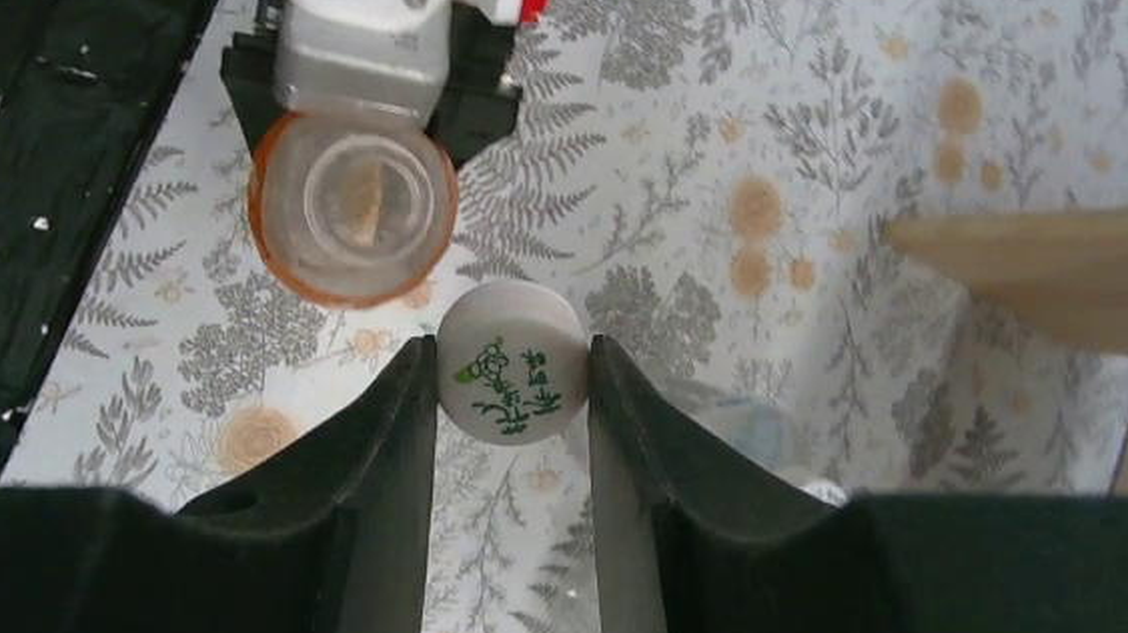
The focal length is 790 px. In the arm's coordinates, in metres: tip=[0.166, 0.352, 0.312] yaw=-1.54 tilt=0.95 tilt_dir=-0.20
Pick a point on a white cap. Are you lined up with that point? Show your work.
White cap: pixel (511, 337)
Where the gripper would land if lowered straight down: (516, 356)
Error right in the picture: about -0.004 m
Error up in the picture: about 0.004 m
Picture right, in the arm's axes = (cos(yaw), sin(yaw)) = (cos(-1.54), sin(-1.54)) = (0.031, -1.000)
Picture up, in the arm's axes = (-sin(yaw), cos(yaw)) = (1.000, 0.031)
Move = error right * picture right + error up * picture up = -0.004 * (0.031, -1.000) + 0.004 * (1.000, 0.031) = (0.004, 0.004) m
Target = tip + move = (0.166, 0.352) + (0.004, 0.004) = (0.170, 0.356) m
Distance to move = sqrt(0.004^2 + 0.004^2) = 0.006 m
Lined up (within 0.02 m)? 0.006 < 0.02, so yes
